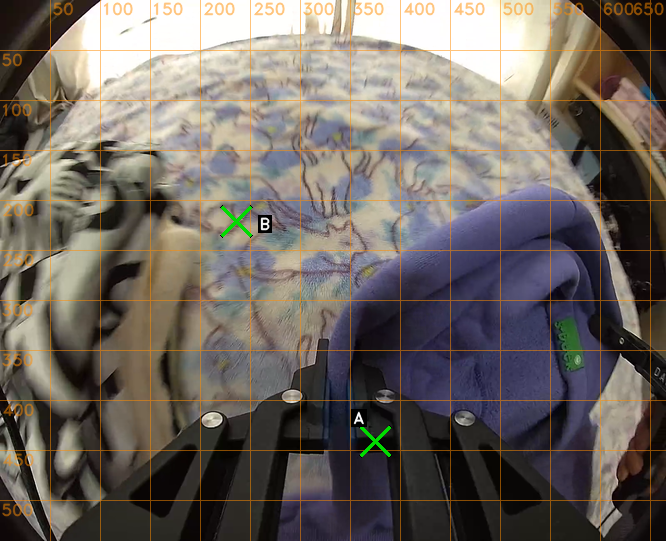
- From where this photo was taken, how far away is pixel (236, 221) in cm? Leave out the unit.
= 21.2
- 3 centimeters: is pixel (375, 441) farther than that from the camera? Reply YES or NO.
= YES
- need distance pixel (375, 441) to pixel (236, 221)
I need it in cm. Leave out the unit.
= 20.3
